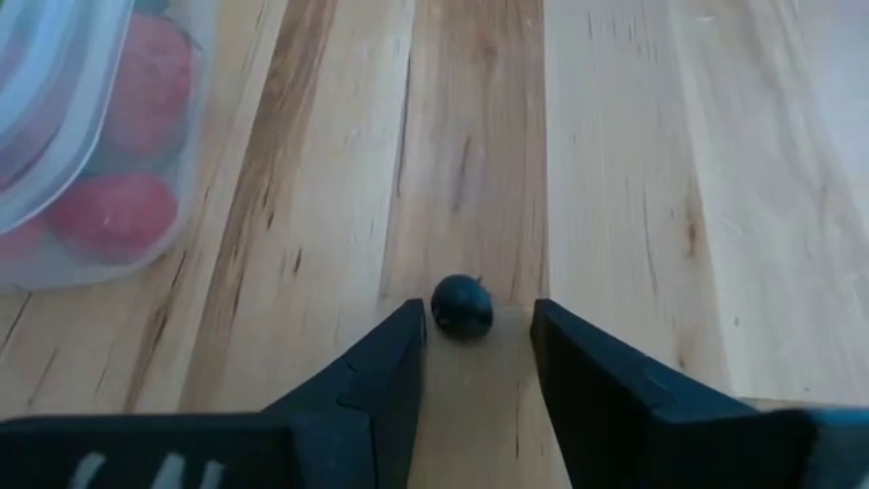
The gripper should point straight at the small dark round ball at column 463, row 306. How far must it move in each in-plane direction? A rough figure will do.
5 millimetres to the left, 5 millimetres up

